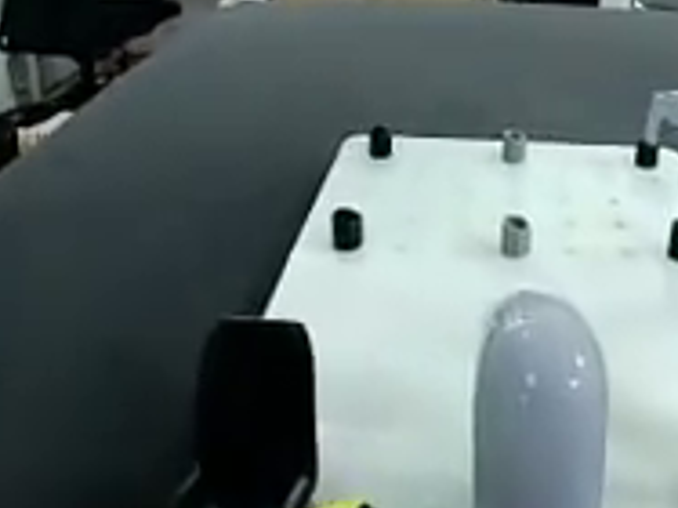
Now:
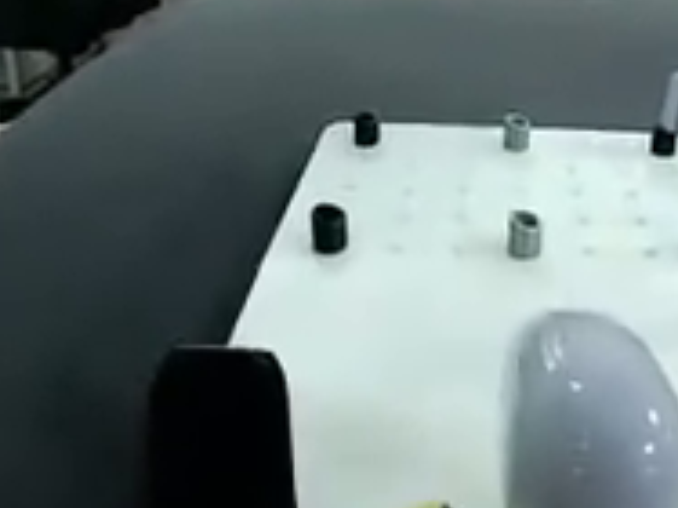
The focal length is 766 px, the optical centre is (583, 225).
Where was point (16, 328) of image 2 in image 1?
[69, 312]
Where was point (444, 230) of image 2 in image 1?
[446, 231]
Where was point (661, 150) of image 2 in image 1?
[644, 162]
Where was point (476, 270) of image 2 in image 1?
[472, 265]
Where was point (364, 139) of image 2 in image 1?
[378, 151]
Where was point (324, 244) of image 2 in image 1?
[343, 242]
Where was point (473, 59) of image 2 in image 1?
[479, 77]
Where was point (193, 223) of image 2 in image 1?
[226, 224]
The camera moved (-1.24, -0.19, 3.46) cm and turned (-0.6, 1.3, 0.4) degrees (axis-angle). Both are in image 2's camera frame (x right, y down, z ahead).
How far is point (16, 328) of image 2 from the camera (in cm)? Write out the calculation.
Match in image 1: (69, 312)
Lens distortion: too large to triangulate
Depth by eye ≈ 18.1 cm
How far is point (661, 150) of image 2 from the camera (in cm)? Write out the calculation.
Match in image 1: (644, 162)
Lens distortion: small
Without the rotation = (644, 162) rotated by (0.6, -1.3, -0.4) degrees = (626, 154)
Disparity in x = 626 − 661 = -35 px
Pixels from centre = 626 − 583 = 43 px
Depth = (focal length × move right − pixels from centre × move ahead) / disparity = (766 × (-1.24) − 43 × 3.46) / (-35) = (-949.84 − 148.78) / (-35) = -1098.62 / (-35) = 31.4 cm
